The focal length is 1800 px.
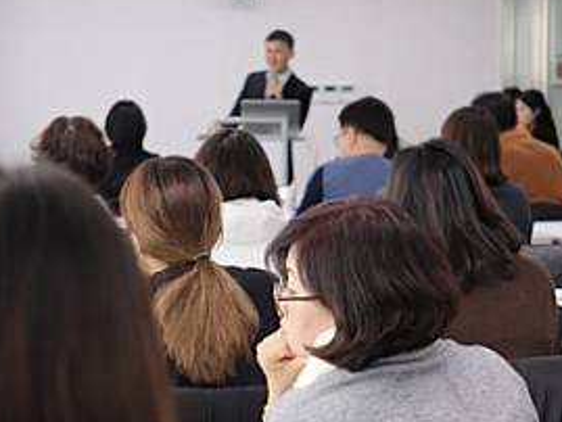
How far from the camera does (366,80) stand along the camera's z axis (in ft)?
53.0

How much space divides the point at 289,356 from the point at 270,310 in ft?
4.14

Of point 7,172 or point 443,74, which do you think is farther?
point 443,74

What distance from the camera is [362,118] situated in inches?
338

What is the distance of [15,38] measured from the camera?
14753 millimetres

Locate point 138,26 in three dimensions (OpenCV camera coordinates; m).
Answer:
(-1.20, -1.56, 15.24)

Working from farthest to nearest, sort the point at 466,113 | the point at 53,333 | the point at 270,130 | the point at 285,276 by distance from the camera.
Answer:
the point at 270,130, the point at 466,113, the point at 285,276, the point at 53,333

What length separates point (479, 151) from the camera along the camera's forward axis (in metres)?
7.78

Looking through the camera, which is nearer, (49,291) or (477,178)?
(49,291)

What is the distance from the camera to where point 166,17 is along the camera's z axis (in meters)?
15.3

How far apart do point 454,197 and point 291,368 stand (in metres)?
1.02

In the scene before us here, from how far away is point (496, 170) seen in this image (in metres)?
7.59

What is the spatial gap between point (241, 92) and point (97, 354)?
13.0 m

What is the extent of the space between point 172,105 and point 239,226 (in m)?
8.85

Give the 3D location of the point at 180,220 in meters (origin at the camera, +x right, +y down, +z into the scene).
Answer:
(-0.25, 0.02, 4.44)

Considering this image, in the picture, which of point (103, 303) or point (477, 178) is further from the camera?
point (477, 178)

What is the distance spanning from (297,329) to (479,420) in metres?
0.43

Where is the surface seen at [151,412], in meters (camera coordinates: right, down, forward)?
(-0.09, 0.14, 1.28)

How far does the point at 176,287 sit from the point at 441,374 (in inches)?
54.1

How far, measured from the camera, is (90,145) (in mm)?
7759

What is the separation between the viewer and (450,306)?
301 centimetres

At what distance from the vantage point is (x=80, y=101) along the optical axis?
49.5 ft

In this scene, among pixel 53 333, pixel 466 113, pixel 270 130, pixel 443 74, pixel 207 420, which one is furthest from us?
pixel 443 74
